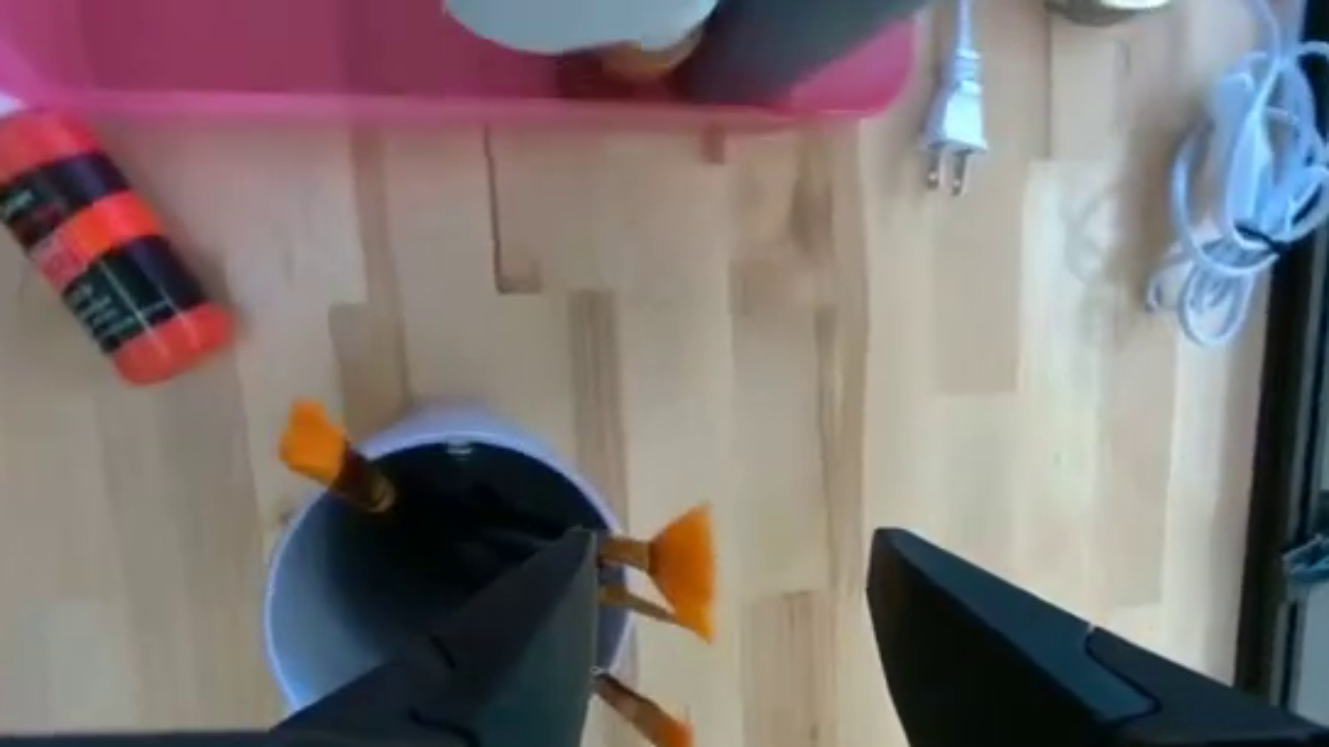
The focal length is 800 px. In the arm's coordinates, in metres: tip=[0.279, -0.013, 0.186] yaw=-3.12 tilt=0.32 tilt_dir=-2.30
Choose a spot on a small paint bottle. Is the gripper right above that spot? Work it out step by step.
Small paint bottle: at (35, 162)
Going straight down, the gripper lands at: (684, 509)
Error right in the picture ≈ -0.155 m
Error up in the picture ≈ 0.077 m
Picture right, in the arm's axes = (cos(yaw), sin(yaw)) = (cos(-3.12), sin(-3.12)) = (-1.000, -0.022)
Picture up, in the arm's axes = (-sin(yaw), cos(yaw)) = (0.022, -1.000)
Move = error right × picture right + error up × picture up = -0.155 × (-1.000, -0.022) + 0.077 × (0.022, -1.000) = (0.157, -0.074) m
New position = tip + move = (0.279, -0.013) + (0.157, -0.074) = (0.436, -0.087) m
Distance to move = √(0.157² + (-0.074)²) = 0.174 m
Lined up (within 0.02 m)? 0.174 ≥ 0.02, so no
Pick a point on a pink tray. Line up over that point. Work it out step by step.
Pink tray: at (368, 60)
Going straight down, the gripper lands at: (684, 509)
Error right in the picture ≈ -0.072 m
Error up in the picture ≈ 0.122 m
Picture right, in the arm's axes = (cos(yaw), sin(yaw)) = (cos(-3.12), sin(-3.12)) = (-1.000, -0.022)
Picture up, in the arm's axes = (-sin(yaw), cos(yaw)) = (0.022, -1.000)
Move = error right × picture right + error up × picture up = -0.072 × (-1.000, -0.022) + 0.122 × (0.022, -1.000) = (0.075, -0.120) m
New position = tip + move = (0.279, -0.013) + (0.075, -0.120) = (0.354, -0.133) m
Distance to move = √(0.075² + (-0.120)²) = 0.142 m
Lined up already (within 0.02 m)? 0.142 ≥ 0.02, so no
